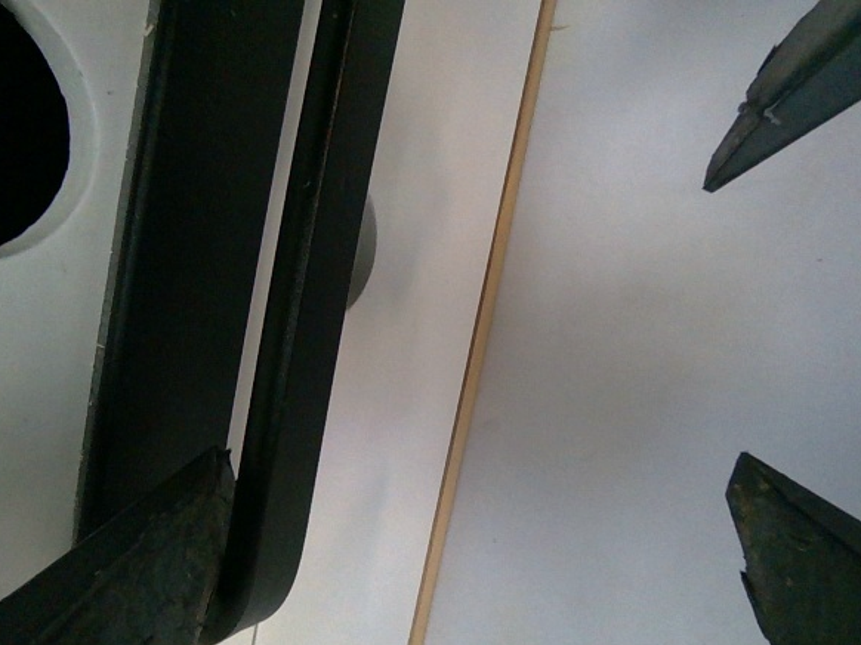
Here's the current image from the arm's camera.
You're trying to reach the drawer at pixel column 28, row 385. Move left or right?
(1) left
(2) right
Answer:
(1)
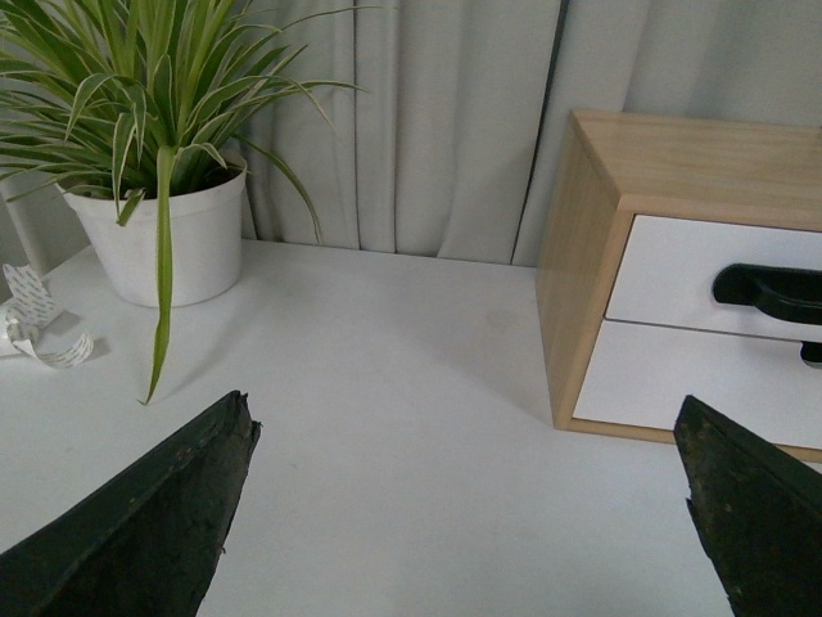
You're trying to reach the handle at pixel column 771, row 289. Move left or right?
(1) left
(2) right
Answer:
(2)
